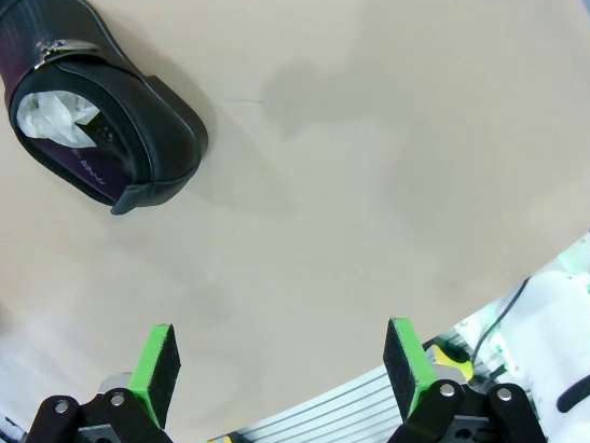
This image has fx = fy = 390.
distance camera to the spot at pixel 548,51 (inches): 9.2
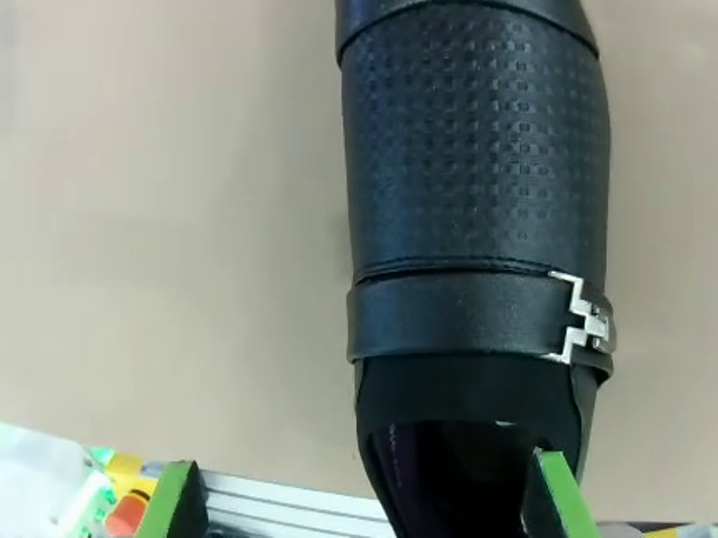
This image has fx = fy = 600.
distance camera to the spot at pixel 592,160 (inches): 6.6
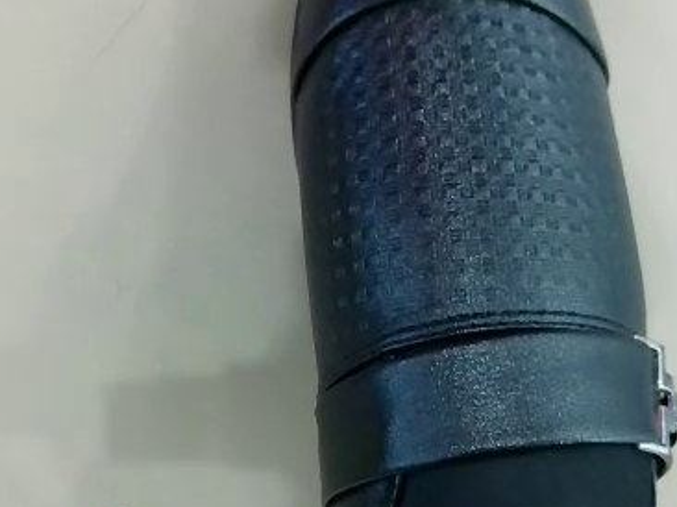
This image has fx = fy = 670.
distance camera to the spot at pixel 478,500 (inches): 4.3
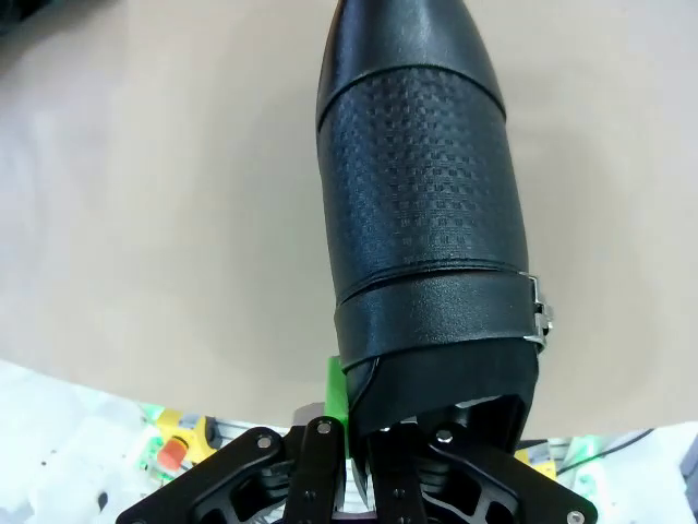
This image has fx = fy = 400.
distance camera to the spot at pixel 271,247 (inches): 10.7
